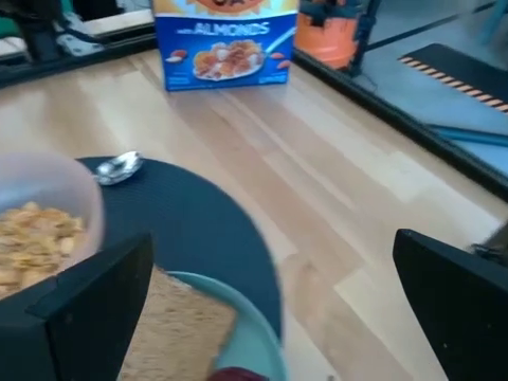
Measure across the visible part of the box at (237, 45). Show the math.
Real size ≈ 19.3 cm
Edge pixels: (159, 45), (292, 45)
Size in pixels = 292 - 159 = 133 px
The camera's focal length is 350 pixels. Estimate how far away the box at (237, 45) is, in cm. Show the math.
Depth = focal length × real size / size in pixels = 350 × 19.3 / 133 = 50.8 cm
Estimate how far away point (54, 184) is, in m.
0.35
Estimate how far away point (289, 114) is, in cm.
50.1
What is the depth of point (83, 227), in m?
0.32
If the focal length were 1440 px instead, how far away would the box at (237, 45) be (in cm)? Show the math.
Depth = focal length × real size / size in pixels = 1440 × 19.3 / 133 = 209.0 cm
